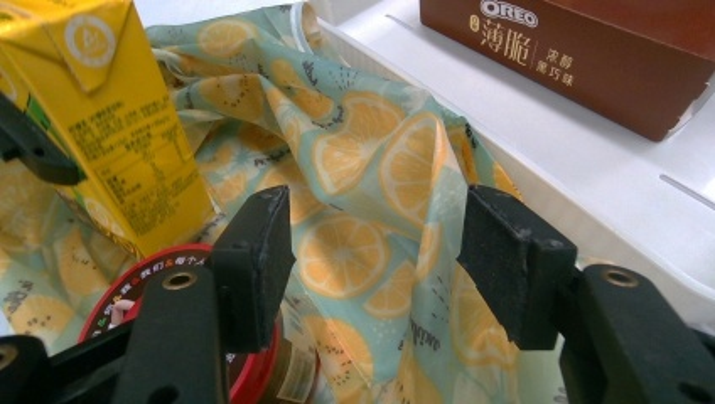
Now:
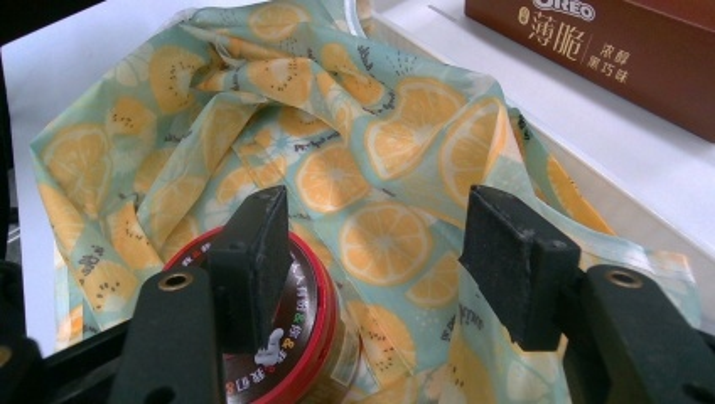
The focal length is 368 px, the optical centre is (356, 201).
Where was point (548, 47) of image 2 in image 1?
[500, 53]
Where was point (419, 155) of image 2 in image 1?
[361, 170]
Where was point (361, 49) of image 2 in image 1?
[306, 65]
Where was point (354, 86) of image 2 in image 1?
[307, 100]
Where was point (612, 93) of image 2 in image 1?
[562, 96]
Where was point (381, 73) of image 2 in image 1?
[326, 88]
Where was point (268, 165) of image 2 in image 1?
[228, 181]
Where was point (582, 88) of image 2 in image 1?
[533, 92]
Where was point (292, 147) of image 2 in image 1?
[252, 162]
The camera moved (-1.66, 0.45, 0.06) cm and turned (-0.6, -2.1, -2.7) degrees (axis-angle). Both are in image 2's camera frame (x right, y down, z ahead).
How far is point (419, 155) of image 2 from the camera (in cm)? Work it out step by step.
Match in image 1: (361, 170)
Lens distortion: small
Without the rotation = (361, 170) rotated by (0.6, 2.1, 2.7) degrees = (376, 167)
Disparity in x = 376 - 419 = -43 px
Pixels from centre = 376 - 356 = 20 px
Depth = (focal length · move right - pixels from centre · move ahead) / disparity = (368 · (-1.66) - 20 · 0.06) / (-43) = (-610.88 - 1.2) / (-43) = -612.08 / (-43) = 14.2 cm
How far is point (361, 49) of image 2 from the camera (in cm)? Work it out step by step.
Match in image 1: (306, 65)
Lens distortion: small
Without the rotation = (306, 65) rotated by (0.6, 2.1, 2.7) degrees = (326, 59)
Disparity in x = 326 - 361 = -35 px
Pixels from centre = 326 - 356 = -30 px
Depth = (focal length · move right - pixels from centre · move ahead) / disparity = (368 · (-1.66) - (-30) · 0.06) / (-35) = (-610.88 - (-1.8)) / (-35) = -609.08 / (-35) = 17.4 cm
